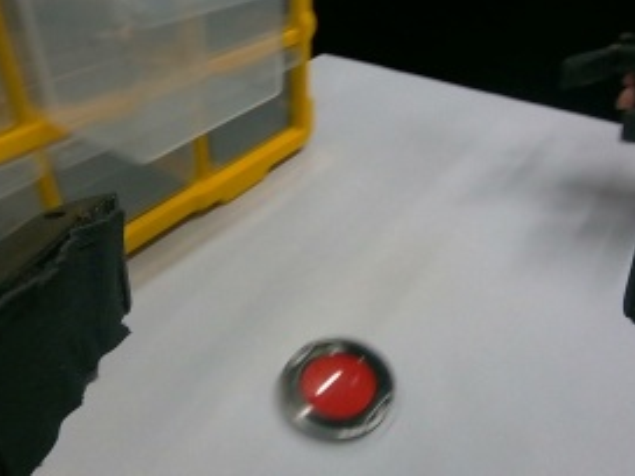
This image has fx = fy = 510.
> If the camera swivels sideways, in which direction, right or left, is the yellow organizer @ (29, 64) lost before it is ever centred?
right
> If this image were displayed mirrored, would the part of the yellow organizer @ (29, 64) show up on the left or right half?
right
